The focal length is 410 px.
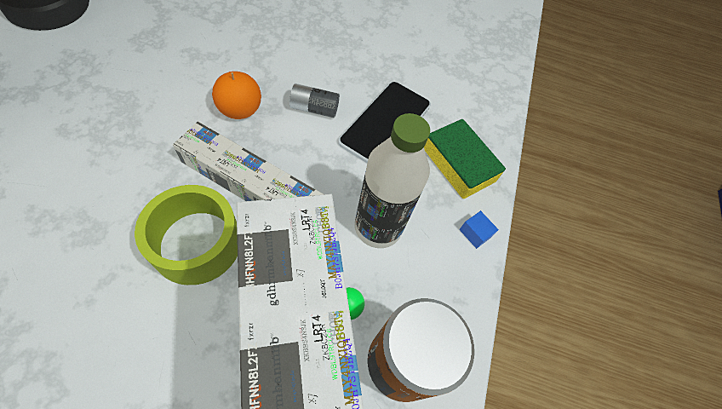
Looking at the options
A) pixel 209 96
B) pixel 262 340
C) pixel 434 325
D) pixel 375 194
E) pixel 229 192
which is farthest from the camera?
pixel 209 96

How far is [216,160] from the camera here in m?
0.461

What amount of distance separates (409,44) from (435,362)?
1.646ft

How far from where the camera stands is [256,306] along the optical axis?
0.231 meters

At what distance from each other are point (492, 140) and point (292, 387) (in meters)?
0.458

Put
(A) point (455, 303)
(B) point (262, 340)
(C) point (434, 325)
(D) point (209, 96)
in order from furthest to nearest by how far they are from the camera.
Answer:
1. (D) point (209, 96)
2. (A) point (455, 303)
3. (C) point (434, 325)
4. (B) point (262, 340)

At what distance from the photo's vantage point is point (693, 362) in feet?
4.377

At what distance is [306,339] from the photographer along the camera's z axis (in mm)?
226

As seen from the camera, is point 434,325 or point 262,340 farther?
point 434,325

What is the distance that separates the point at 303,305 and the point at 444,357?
0.140m

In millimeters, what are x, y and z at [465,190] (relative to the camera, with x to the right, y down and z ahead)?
(129, -17, 501)

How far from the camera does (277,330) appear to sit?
0.743 feet

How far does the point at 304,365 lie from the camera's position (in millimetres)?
219

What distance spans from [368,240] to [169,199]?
0.217 metres

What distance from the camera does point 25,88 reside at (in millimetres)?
525

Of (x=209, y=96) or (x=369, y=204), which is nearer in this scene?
(x=369, y=204)

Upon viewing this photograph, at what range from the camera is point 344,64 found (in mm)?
608

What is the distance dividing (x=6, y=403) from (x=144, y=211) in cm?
20.2

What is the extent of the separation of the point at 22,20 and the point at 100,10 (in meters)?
0.098

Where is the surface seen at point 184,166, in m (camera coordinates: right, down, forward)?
(-0.216, -0.046, 0.496)

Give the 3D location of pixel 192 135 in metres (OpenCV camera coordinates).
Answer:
(-0.196, -0.080, 0.473)

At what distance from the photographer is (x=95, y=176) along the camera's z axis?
47.6cm
